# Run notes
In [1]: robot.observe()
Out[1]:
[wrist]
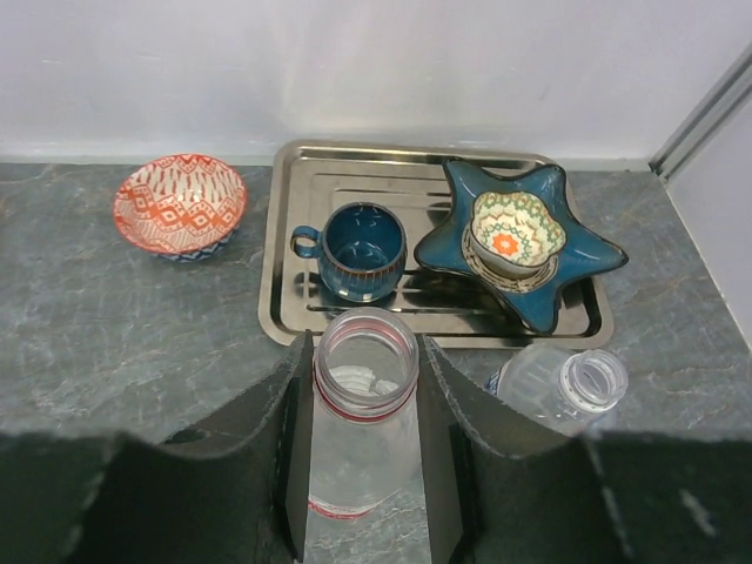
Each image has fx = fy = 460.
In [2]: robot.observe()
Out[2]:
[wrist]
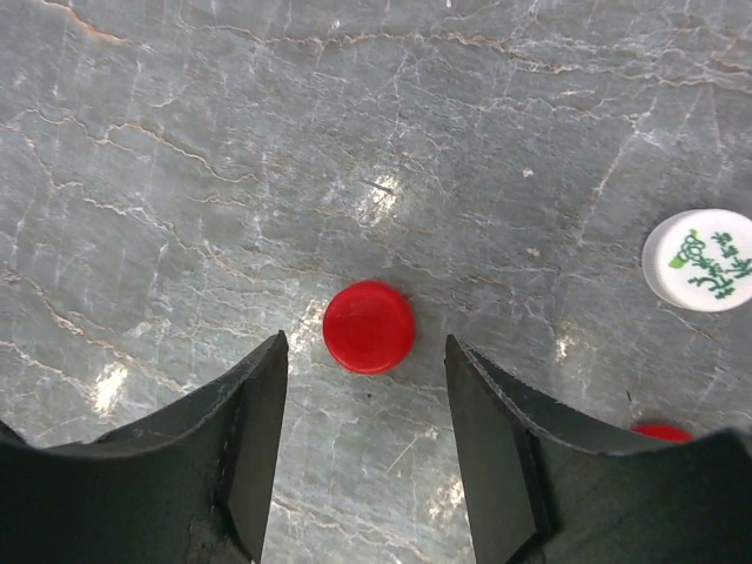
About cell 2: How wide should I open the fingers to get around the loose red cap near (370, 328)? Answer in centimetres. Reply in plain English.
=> To grasp the loose red cap near (370, 328), the gripper must open about 3.2 centimeters.
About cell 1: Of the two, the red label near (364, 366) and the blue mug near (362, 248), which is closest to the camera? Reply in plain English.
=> Of the red label near (364, 366) and the blue mug near (362, 248), the lower depth value goes to the red label.
